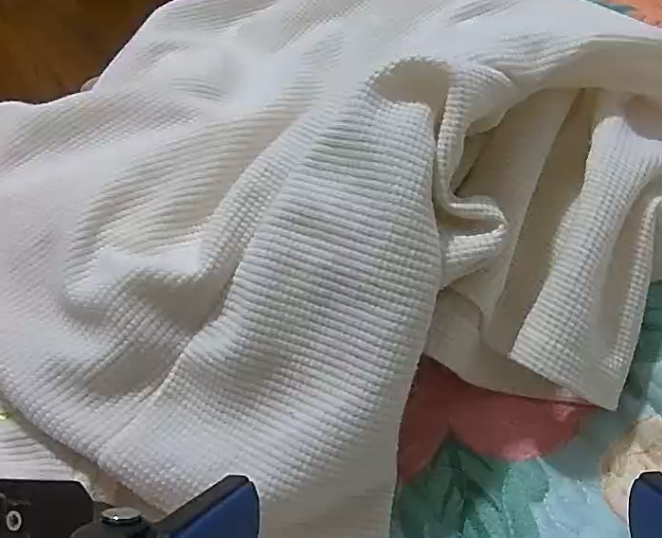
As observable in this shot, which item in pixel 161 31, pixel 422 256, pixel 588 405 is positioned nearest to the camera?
pixel 422 256

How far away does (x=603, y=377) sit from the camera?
24.0 centimetres

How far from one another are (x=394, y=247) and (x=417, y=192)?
0.019 meters

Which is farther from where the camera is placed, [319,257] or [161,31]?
[161,31]

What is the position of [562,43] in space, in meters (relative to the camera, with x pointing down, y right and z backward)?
(-0.086, 0.083, -0.245)

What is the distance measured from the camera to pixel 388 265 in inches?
8.71

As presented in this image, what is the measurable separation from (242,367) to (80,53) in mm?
1613

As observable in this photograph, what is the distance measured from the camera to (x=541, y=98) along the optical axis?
247 millimetres

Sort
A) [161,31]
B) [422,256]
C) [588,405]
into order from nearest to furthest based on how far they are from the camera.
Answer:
[422,256]
[588,405]
[161,31]

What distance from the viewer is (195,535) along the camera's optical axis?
10.6 cm

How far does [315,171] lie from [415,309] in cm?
5.6

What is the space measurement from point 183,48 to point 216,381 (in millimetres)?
183

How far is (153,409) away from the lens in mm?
235

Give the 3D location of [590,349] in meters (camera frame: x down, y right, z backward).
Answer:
(0.028, 0.091, -0.237)

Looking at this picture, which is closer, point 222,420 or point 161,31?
point 222,420

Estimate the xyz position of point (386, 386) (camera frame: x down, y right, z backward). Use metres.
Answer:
(0.037, 0.017, -0.222)

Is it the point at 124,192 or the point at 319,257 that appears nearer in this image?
the point at 319,257

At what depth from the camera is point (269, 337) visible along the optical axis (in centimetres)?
22.9

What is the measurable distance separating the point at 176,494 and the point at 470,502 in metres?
0.105

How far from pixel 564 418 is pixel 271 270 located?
0.126 meters

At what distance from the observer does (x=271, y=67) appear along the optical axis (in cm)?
33.4

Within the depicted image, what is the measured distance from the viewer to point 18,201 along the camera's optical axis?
26.8cm

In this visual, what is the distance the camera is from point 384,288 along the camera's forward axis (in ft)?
0.728
